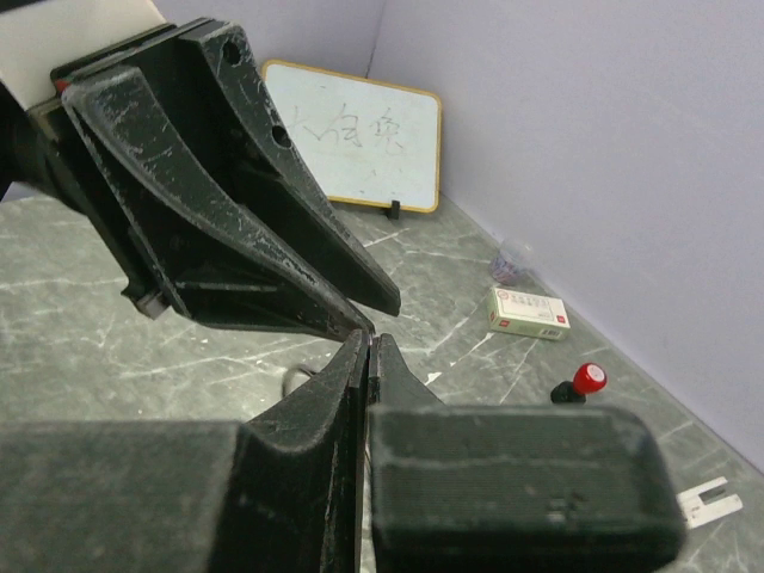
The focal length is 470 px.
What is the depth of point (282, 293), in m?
0.164
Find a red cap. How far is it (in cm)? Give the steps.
Location: (590, 379)
Edge pixels: (590, 363), (590, 393)
Size in pixels = 393 − 363 = 30 px
Real size ≈ 3.6 cm
Depth = focal length × real size / size in pixels = 470 × 3.6 / 30 = 56.4 cm
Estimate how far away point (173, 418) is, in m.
0.475
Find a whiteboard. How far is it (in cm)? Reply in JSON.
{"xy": [364, 134], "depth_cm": 75.9}
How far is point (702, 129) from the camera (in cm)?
55.7
